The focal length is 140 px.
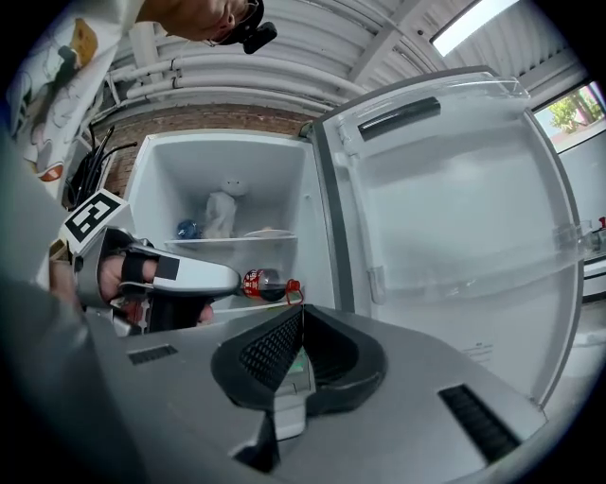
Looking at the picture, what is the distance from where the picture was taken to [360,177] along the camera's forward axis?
212 mm

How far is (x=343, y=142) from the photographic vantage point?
0.728 ft

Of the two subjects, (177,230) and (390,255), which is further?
(177,230)

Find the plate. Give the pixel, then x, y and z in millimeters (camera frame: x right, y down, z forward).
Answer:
[267,233], at (-104, -16, 409)

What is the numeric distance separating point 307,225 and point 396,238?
0.764 ft

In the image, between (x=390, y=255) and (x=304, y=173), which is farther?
(x=304, y=173)

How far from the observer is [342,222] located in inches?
9.58

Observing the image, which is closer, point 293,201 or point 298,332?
point 298,332

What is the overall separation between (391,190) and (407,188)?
0.024 m

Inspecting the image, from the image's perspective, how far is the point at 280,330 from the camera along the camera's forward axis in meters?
0.080

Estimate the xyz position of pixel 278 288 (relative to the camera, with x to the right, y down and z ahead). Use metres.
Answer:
(-0.071, 0.146, 0.406)

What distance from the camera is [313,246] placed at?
0.352 m

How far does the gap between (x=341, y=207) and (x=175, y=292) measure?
0.827 ft

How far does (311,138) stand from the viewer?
0.347 metres

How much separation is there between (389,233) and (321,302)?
221 millimetres

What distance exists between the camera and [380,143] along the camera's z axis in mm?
180

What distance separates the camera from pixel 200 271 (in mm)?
111

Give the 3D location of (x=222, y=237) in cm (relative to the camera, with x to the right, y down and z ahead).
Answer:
(-29.4, -0.6, 48.6)
